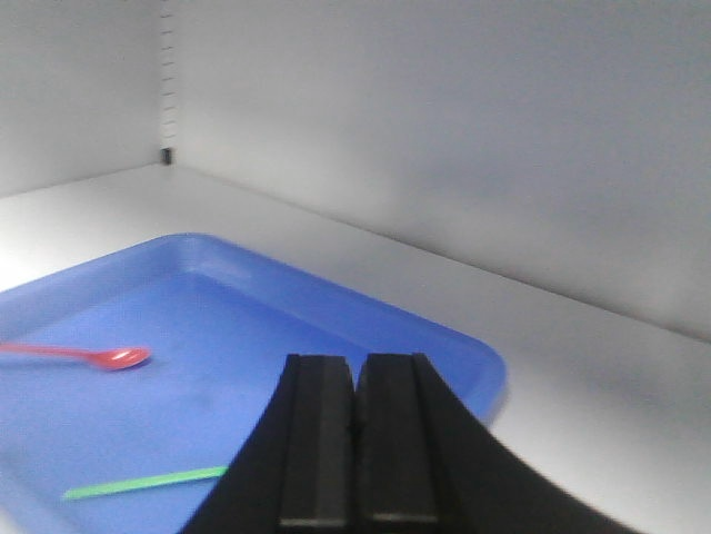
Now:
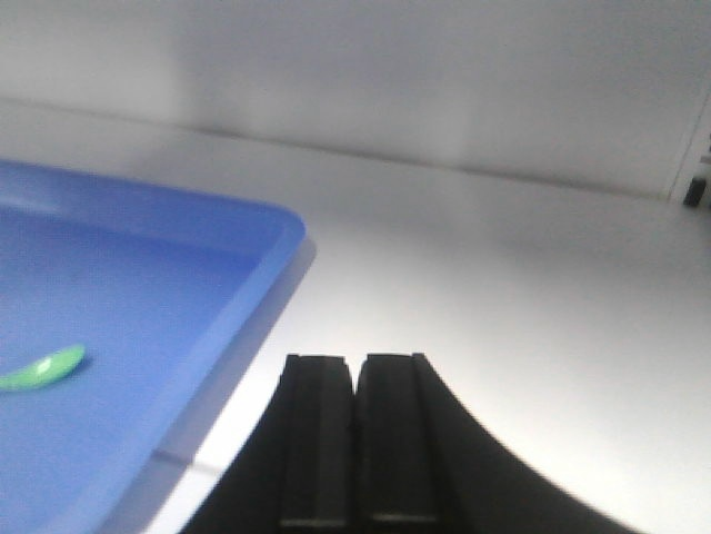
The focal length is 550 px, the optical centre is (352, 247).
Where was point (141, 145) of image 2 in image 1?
[347, 248]
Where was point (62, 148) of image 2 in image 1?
[283, 241]
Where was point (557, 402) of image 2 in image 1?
out of view
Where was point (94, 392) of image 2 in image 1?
hidden
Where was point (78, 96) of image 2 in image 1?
[299, 194]
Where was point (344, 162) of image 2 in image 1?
[538, 297]
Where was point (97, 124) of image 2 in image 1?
[311, 222]
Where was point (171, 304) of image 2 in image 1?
hidden
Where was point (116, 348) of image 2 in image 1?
hidden
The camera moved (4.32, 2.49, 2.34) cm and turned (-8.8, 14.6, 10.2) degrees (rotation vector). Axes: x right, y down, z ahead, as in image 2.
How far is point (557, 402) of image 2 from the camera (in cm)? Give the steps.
Match in image 1: out of view, so can't triangulate
Depth by eye ≈ 27.8 cm
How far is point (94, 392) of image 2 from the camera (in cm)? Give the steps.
Match in image 1: hidden, so can't triangulate
Depth by eye ≈ 26.0 cm
